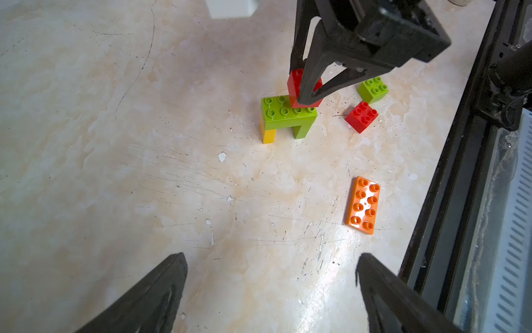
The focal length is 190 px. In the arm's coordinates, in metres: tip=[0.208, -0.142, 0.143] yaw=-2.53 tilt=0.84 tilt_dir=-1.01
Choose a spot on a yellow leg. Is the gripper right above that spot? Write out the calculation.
Yellow leg: at (269, 135)
Going straight down, the gripper lands at: (261, 249)
Gap right in the picture ≈ 0.009 m
Gap up in the picture ≈ 0.130 m
Picture right, in the arm's axes = (cos(yaw), sin(yaw)) = (cos(-2.53), sin(-2.53)) = (-0.819, -0.574)
Picture up, in the arm's axes = (-sin(yaw), cos(yaw)) = (0.574, -0.819)
Move = gap right × picture right + gap up × picture up = 0.009 × (-0.819, -0.574) + 0.130 × (0.574, -0.819) = (0.067, -0.112) m
New position = tip + move = (0.208, -0.142) + (0.067, -0.112) = (0.275, -0.254) m
Distance to move = √(0.067² + (-0.112)²) = 0.131 m
Lined up (within 0.02 m)? 0.131 ≥ 0.02, so no
